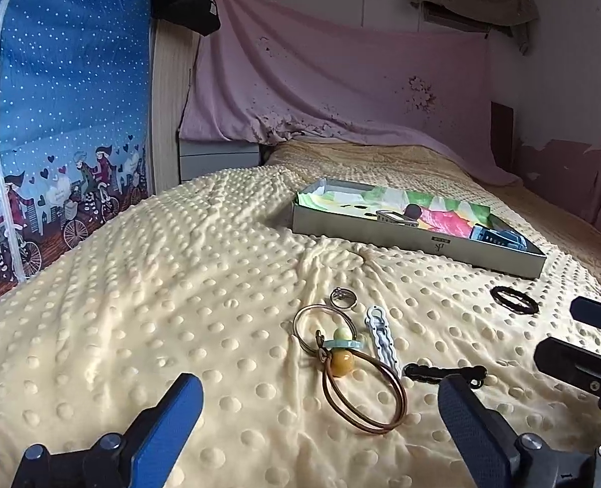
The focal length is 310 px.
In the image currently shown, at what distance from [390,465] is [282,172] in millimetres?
674

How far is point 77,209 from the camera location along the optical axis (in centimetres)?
72.6

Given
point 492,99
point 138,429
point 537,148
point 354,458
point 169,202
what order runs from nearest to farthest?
point 138,429
point 354,458
point 169,202
point 537,148
point 492,99

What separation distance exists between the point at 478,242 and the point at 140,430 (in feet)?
1.232

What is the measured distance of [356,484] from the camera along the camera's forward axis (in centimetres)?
10.6

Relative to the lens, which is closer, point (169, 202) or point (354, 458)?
point (354, 458)

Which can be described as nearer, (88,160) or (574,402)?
(574,402)

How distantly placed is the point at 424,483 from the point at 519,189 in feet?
5.516

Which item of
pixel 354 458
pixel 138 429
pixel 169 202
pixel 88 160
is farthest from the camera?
pixel 88 160

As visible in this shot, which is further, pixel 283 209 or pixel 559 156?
pixel 559 156

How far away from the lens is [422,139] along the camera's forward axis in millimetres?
1337

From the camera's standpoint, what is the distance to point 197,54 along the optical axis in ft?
4.662

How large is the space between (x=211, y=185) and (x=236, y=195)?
8.9cm

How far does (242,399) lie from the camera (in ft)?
0.472

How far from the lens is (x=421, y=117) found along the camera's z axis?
159.8 centimetres

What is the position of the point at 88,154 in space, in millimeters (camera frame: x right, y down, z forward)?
(-642, -298, 752)

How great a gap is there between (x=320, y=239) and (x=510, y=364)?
0.785ft

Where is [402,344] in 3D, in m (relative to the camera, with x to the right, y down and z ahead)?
(0.071, 0.069, 0.199)

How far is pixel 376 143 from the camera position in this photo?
1.372 metres

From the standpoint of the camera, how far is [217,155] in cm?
144.3

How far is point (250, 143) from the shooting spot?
1.416 meters

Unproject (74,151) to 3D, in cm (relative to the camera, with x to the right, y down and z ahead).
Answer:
(-65.2, -29.6, 69.0)

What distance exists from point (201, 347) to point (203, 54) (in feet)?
5.743
